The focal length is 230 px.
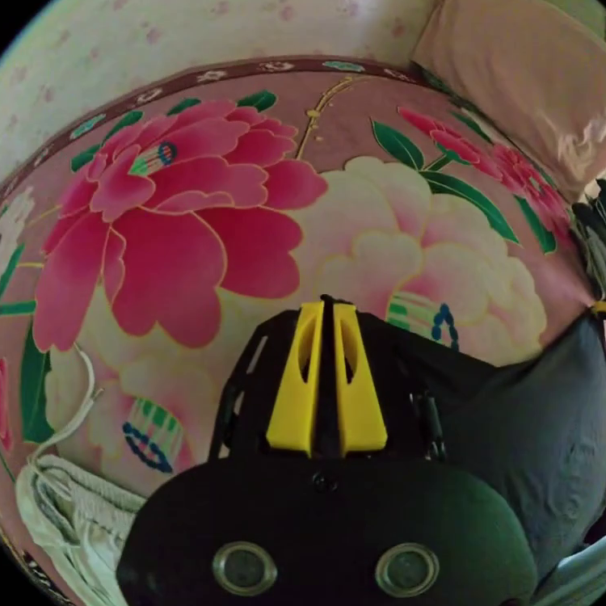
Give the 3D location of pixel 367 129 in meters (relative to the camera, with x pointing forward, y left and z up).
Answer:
(0.364, -0.118, 0.347)

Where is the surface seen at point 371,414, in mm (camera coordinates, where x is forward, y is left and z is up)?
(65, -21, -36)

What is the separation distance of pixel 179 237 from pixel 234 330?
13.6cm

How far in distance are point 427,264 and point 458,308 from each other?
0.211 feet

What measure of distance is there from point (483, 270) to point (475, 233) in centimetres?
6.7

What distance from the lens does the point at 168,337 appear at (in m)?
0.198

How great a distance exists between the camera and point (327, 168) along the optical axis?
30.0 centimetres

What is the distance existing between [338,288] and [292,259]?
0.057 metres

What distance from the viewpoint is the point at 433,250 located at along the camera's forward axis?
25.1cm

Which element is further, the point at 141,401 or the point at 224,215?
the point at 224,215

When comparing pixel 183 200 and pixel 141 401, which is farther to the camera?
pixel 183 200

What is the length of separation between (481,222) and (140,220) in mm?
507

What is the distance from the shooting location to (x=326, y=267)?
9.18 inches

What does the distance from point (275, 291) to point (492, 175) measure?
55.5 cm

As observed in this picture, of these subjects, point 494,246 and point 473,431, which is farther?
point 494,246

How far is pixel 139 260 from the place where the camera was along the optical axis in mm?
229

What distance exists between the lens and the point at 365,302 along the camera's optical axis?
220 mm

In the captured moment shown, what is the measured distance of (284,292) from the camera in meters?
0.220

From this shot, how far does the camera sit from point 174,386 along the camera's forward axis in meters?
0.182

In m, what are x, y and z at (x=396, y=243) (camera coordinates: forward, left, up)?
(0.251, -0.110, 0.072)

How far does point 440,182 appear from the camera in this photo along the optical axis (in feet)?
1.025
